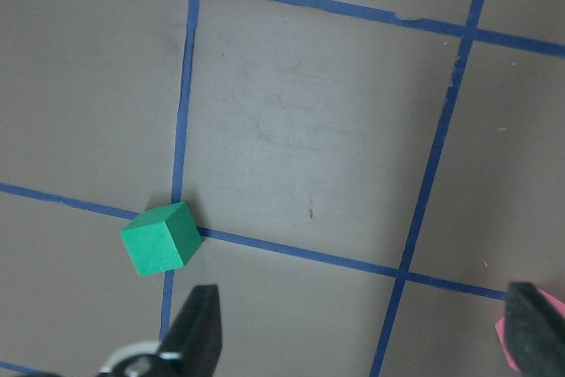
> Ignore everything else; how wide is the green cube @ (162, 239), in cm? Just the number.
6.8
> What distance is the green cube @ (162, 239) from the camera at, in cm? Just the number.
43.9
